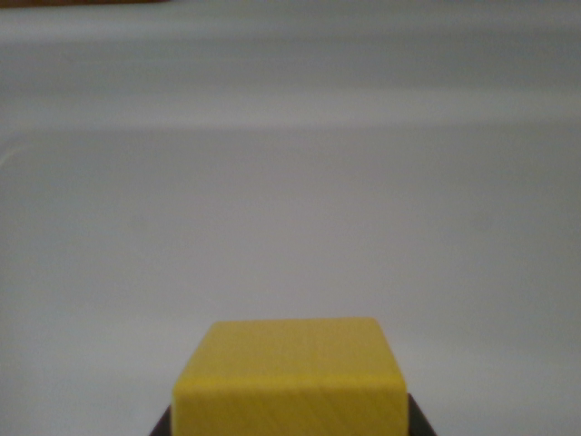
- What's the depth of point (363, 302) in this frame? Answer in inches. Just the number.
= 15.6
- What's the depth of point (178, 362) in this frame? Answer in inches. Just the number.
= 16.0
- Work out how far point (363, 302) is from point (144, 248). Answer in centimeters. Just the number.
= 16.2
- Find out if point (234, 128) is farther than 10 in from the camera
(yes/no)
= Yes.
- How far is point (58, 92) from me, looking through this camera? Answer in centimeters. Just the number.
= 39.0
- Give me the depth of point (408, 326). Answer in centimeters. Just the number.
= 39.5
